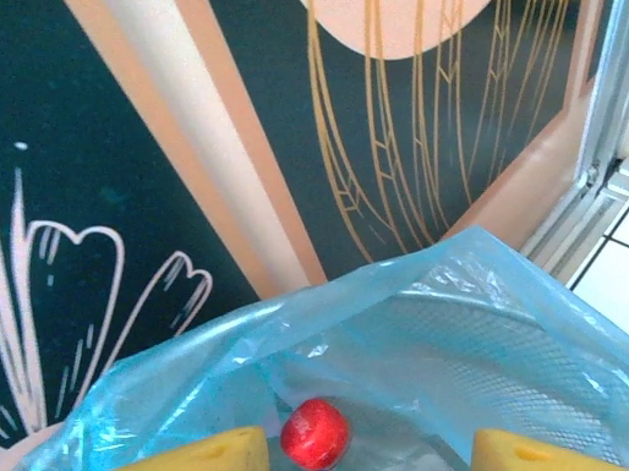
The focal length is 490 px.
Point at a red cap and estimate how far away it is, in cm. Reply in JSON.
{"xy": [316, 432], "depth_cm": 21.1}
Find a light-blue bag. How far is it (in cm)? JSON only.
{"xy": [454, 334], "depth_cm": 18.9}
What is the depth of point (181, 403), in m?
0.172
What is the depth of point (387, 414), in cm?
21.6
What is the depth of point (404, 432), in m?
0.217
